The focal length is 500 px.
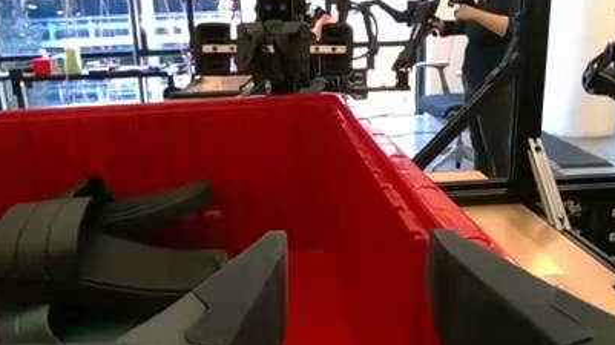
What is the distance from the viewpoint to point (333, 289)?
554mm

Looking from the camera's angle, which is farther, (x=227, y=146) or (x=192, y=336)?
(x=227, y=146)

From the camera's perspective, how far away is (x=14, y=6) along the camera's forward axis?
4870mm

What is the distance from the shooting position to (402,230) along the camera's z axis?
0.751 feet

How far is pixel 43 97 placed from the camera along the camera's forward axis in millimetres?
4502

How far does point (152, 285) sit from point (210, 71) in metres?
0.277

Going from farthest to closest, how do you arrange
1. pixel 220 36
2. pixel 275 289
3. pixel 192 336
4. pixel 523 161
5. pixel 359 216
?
pixel 523 161 > pixel 220 36 > pixel 359 216 > pixel 275 289 > pixel 192 336

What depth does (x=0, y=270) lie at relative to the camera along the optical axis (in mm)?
421

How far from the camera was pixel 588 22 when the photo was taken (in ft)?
14.202

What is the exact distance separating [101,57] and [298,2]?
4.883m

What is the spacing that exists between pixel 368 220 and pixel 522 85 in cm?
53.3

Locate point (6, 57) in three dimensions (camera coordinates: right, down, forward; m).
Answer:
(-2.995, -1.149, 4.945)

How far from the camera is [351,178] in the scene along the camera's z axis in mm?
405

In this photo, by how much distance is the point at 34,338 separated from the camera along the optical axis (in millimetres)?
425

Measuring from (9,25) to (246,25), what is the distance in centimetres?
535.6

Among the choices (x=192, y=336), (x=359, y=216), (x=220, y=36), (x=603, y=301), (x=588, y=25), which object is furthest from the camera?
(x=588, y=25)

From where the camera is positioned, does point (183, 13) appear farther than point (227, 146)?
Yes

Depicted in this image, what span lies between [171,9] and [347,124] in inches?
194.16

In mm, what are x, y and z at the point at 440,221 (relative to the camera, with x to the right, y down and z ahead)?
(54, 20, 201)

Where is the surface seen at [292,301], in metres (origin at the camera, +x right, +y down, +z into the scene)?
(-0.016, 0.137, 0.533)

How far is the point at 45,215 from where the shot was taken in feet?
1.500

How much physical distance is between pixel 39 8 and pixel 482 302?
5740 mm

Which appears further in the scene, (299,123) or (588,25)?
(588,25)
